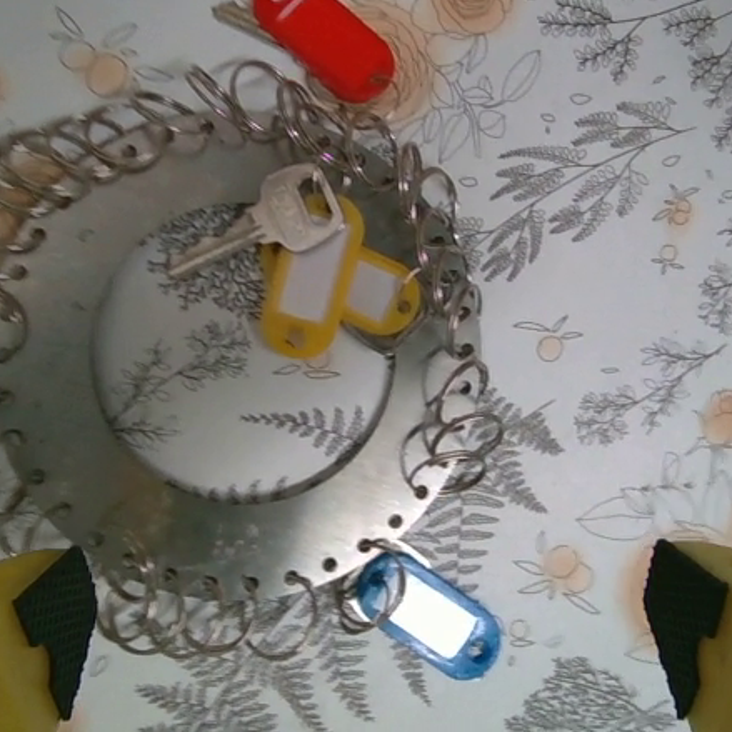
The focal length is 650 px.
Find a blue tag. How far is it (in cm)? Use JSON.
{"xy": [434, 624], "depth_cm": 19.2}
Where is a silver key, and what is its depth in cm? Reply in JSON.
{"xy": [259, 225], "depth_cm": 18.7}
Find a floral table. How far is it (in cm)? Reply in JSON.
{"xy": [684, 137], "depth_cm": 21.4}
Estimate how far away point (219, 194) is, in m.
0.191
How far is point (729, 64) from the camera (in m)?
0.218
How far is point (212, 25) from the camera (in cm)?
19.3
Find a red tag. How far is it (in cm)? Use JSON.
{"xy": [320, 35], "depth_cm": 19.2}
